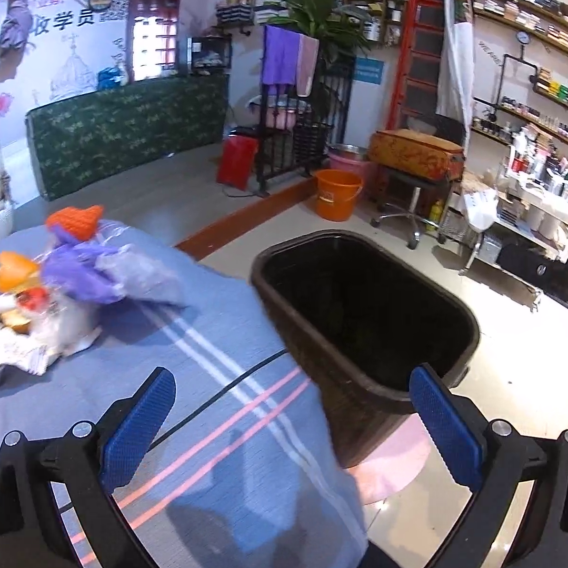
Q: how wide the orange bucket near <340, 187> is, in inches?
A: 9.5
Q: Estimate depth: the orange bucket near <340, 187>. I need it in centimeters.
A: 157.4
